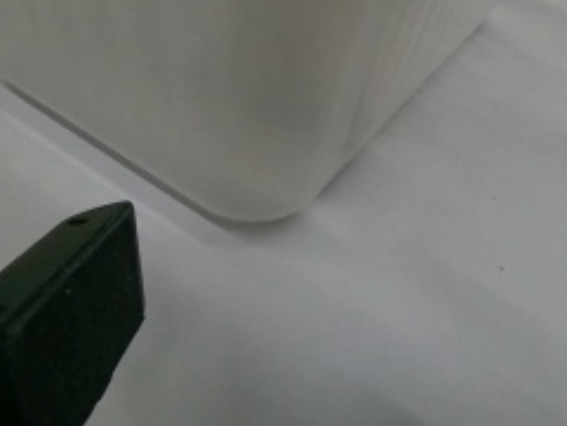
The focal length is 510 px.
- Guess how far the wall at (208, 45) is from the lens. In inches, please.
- 4.0 inches
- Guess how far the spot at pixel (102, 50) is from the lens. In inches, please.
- 4.9 inches
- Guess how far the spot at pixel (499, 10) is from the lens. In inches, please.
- 11.0 inches
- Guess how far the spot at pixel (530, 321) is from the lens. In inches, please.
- 5.7 inches
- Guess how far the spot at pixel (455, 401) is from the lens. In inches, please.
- 5.0 inches
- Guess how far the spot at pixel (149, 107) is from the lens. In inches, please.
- 5.0 inches
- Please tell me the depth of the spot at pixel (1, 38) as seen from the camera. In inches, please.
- 6.0 inches
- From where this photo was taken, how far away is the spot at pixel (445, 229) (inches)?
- 6.4 inches
